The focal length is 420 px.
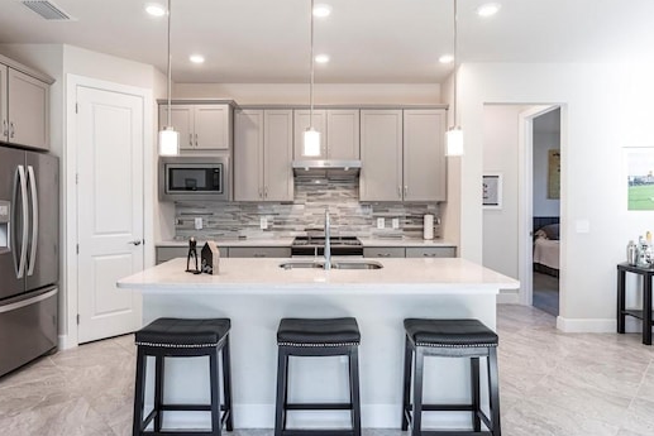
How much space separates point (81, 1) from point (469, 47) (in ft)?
10.1

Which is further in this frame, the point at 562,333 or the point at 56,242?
the point at 562,333

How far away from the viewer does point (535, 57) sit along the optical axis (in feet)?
13.2

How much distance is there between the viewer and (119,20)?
316 cm

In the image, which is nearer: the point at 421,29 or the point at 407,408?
the point at 407,408

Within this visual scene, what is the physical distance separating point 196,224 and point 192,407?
282cm

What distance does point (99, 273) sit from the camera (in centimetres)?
394

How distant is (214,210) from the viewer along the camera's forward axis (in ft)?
16.2

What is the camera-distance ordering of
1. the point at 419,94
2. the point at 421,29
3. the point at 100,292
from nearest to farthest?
the point at 421,29, the point at 100,292, the point at 419,94

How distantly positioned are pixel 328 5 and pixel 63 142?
2582mm

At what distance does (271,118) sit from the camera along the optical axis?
15.1ft

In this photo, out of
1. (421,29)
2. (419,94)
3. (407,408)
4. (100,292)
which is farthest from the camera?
(419,94)

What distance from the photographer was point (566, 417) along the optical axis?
265cm

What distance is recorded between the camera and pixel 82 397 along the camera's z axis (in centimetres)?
289

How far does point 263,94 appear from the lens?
4937 millimetres

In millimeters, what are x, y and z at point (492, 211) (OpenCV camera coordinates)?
(2104, -85, 5415)

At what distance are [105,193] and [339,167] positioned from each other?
2.28 metres

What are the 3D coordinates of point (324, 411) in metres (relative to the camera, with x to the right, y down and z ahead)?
(-0.02, 1.12, 2.51)

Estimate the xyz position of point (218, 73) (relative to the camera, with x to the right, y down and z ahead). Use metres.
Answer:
(-1.18, -1.56, 4.52)

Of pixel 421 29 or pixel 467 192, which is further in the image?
pixel 467 192

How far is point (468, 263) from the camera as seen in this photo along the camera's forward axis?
280 centimetres

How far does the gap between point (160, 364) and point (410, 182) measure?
10.3 ft

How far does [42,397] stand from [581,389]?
12.2 ft
